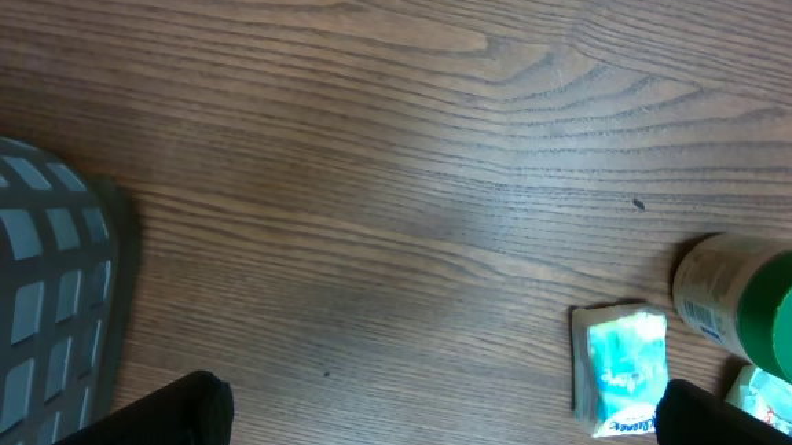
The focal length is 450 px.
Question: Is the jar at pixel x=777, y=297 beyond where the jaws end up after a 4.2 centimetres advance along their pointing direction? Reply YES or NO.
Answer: YES

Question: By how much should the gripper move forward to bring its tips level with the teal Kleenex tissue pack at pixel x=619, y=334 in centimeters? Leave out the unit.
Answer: 13.3

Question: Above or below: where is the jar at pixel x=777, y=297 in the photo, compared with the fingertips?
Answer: above

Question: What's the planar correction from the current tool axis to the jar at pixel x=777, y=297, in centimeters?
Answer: right: 15.2, then down: 3.8

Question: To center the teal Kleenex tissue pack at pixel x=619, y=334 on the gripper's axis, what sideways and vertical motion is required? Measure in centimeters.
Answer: right: 10.1, then down: 8.6

